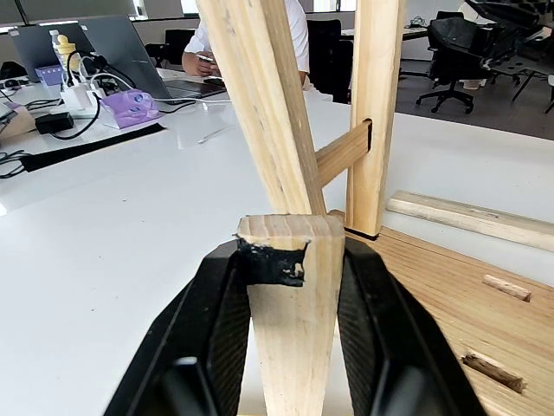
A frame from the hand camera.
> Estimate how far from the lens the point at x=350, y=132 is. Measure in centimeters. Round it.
22 centimeters
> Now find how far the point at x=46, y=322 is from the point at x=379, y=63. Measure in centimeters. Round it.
37 centimeters
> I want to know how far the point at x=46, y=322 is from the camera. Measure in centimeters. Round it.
24 centimeters
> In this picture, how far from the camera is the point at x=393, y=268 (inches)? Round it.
10 inches
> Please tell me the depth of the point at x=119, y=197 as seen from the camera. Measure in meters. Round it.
0.41 meters
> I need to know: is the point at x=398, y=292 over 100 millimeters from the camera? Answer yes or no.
No
